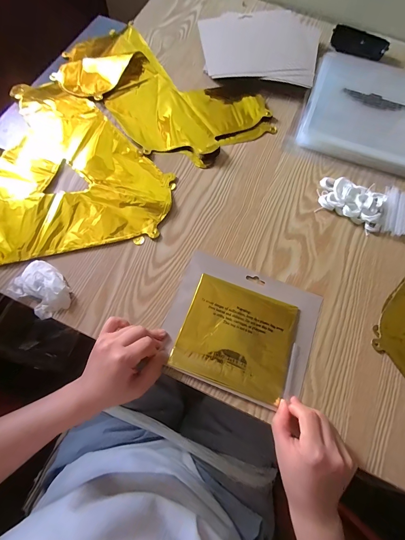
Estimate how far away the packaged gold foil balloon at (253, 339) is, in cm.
37.7
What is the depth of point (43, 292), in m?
0.367
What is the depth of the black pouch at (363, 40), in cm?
55.6
